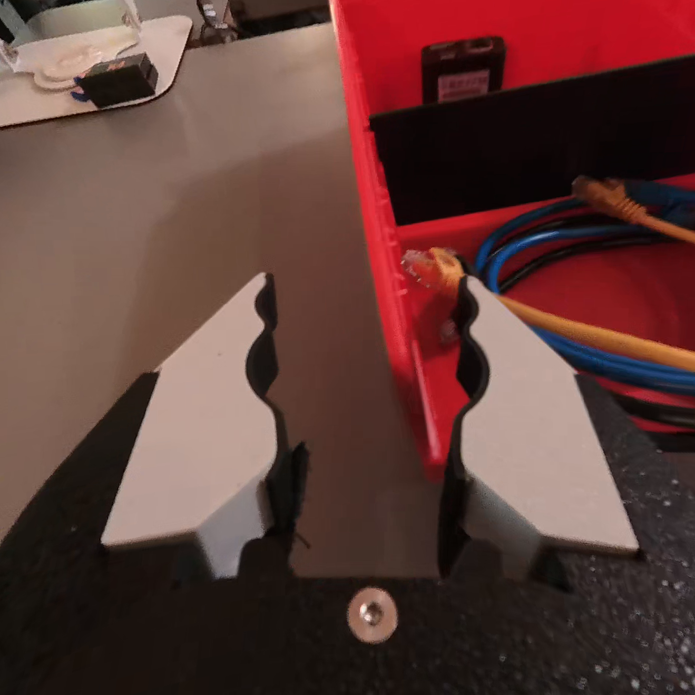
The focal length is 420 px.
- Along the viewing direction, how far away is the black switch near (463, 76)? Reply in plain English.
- The depth of the black switch near (463, 76) is 26.1 centimetres.
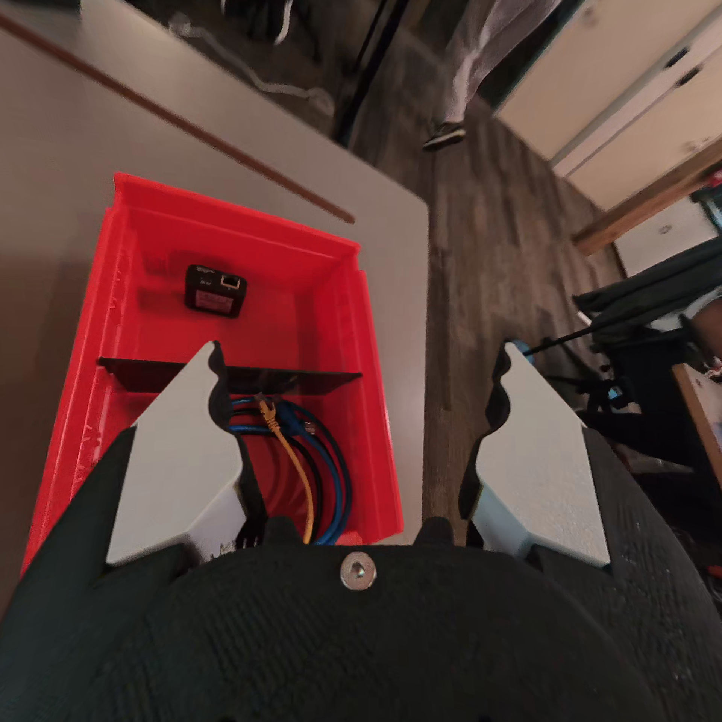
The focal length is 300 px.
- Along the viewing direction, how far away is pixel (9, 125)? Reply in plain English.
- The depth of pixel (9, 125) is 29.8 centimetres.
